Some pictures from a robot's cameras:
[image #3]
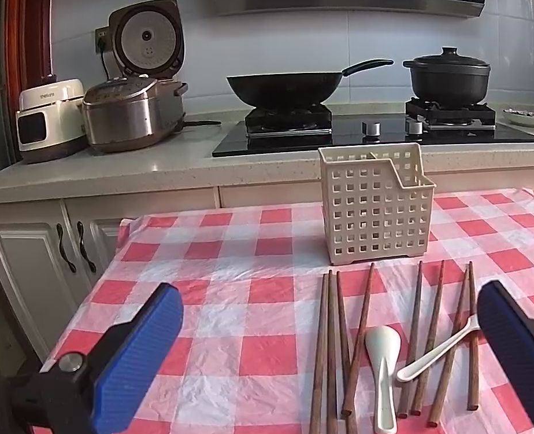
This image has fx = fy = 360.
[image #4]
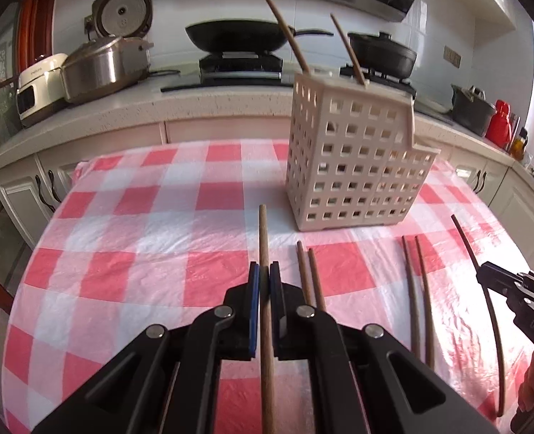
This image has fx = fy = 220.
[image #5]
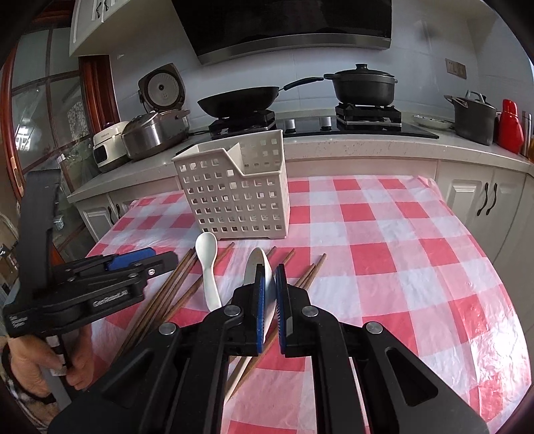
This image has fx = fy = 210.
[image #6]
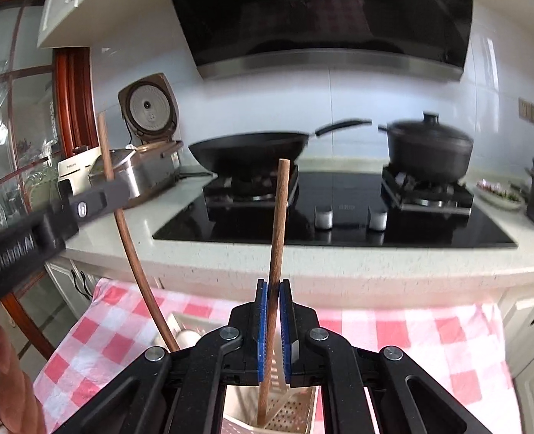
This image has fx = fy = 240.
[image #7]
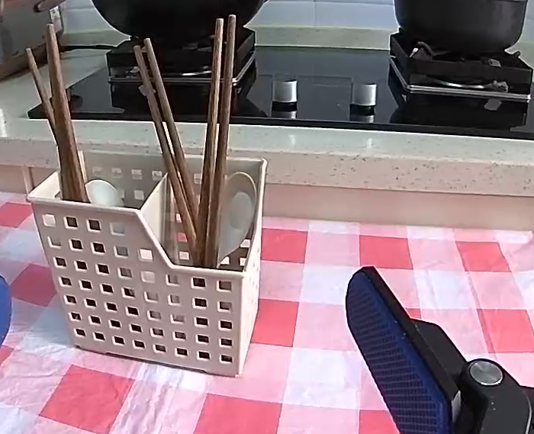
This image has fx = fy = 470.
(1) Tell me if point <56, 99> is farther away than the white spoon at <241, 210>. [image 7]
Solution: No
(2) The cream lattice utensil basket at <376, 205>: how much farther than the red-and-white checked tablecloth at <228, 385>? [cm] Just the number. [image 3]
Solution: 13.4
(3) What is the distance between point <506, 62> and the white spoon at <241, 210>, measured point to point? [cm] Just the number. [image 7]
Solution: 53.4
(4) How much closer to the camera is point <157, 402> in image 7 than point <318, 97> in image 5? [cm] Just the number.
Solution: 53.6
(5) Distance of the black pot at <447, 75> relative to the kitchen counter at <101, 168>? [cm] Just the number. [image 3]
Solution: 88.3
